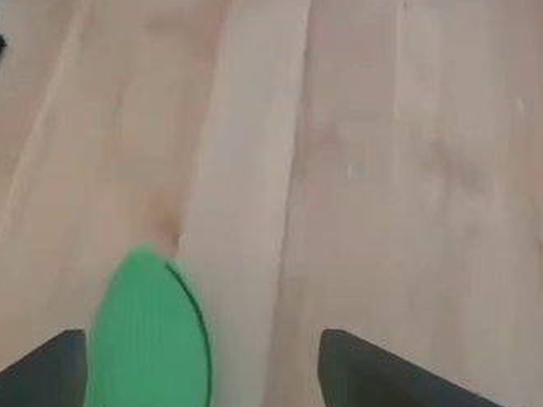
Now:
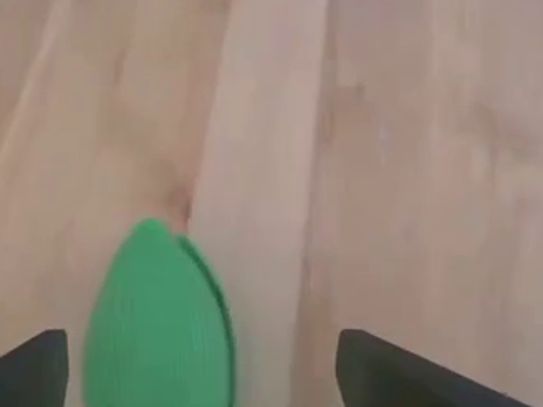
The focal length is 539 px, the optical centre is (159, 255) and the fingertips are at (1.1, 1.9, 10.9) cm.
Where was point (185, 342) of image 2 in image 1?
[169, 353]
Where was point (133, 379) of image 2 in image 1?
[125, 384]
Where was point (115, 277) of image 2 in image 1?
[111, 297]
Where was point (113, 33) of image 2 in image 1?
[114, 77]
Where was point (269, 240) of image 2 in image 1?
[247, 263]
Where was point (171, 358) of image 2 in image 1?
[157, 366]
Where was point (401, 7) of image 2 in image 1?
[370, 55]
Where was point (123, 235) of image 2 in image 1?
[120, 259]
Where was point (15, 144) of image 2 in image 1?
[27, 175]
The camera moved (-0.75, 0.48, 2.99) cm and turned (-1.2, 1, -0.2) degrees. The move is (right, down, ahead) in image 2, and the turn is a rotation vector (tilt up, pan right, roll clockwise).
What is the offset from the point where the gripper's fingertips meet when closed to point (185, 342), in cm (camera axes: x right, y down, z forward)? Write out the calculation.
Match in image 1: (169, 353)
Lens distortion: small
With the camera's turn undone = (169, 353) rotated by (1.2, -1, 0.2) degrees = (159, 341)
Disparity in x = 159 - 185 = -26 px
Pixels from centre = 159 - 159 = 0 px
Depth = (focal length · move right - pixels from centre · move ahead) / disparity = (539 · (-0.75) - 0 · 2.99) / (-26) = (-404.25 - 0) / (-26) = -404.25 / (-26) = 15.5 cm
Right of the camera = (x - centre x) · depth / focal length = (185 - 159) · 15.5 / 539 = 0.7 cm
Down from the camera = (y - centre y) · depth / focal length = (342 - 255) · 15.5 / 539 = 2.5 cm
Offset = (right, down, depth) - fingertips = (0.7, 2.5, 15.5) - (1.1, 1.9, 10.9) = (-0.4, 0.6, 4.6) cm
Between the fingers? no
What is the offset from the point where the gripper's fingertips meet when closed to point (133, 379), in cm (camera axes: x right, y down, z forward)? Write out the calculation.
Match in image 1: (125, 384)
Lens distortion: small
With the camera's turn undone = (125, 384) rotated by (1.2, -1, 0.2) degrees = (115, 372)
Disparity in x = 115 - 133 = -18 px
Pixels from centre = 115 - 159 = -44 px
Depth = (focal length · move right - pixels from centre · move ahead) / disparity = (539 · (-0.75) - (-44) · 2.99) / (-18) = (-404.25 - (-131.56)) / (-18) = -272.69 / (-18) = 15.1 cm
Right of the camera = (x - centre x) · depth / focal length = (133 - 159) · 15.1 / 539 = -0.7 cm
Down from the camera = (y - centre y) · depth / focal length = (379 - 255) · 15.1 / 539 = 3.5 cm
Offset = (right, down, depth) - fingertips = (-0.7, 3.5, 15.1) - (1.1, 1.9, 10.9) = (-1.8, 1.6, 4.2) cm
Between the fingers? no
